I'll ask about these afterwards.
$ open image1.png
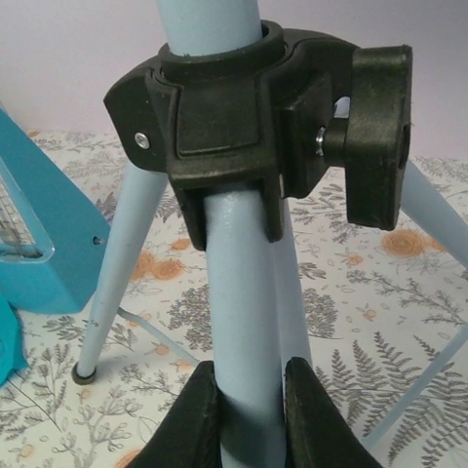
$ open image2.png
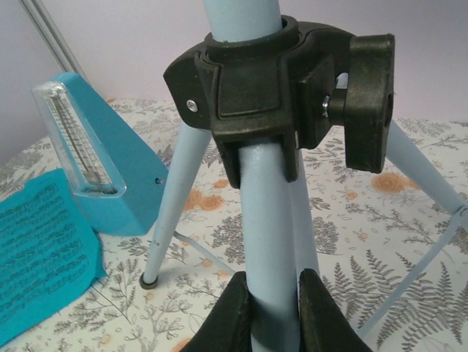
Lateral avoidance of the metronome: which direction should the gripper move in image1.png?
right
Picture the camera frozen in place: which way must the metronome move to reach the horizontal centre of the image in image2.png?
right
